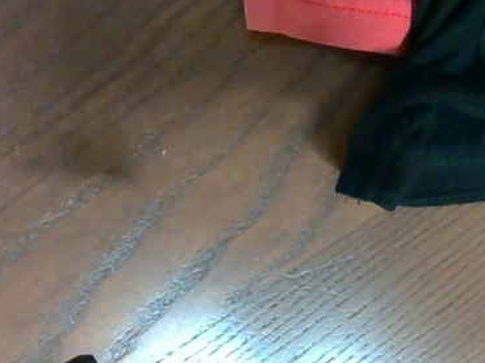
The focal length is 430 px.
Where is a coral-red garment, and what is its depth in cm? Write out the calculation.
Pixel: (351, 23)
Edge pixels: (247, 24), (409, 24)
Size in pixels = 409 - 247 = 162 px
Real size ~ 5.3 cm
Depth = focal length * real size / size in pixels = 430 * 5.3 / 162 = 14.1 cm
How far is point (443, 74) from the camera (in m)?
0.142
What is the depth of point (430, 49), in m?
0.141
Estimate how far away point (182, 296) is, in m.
0.162
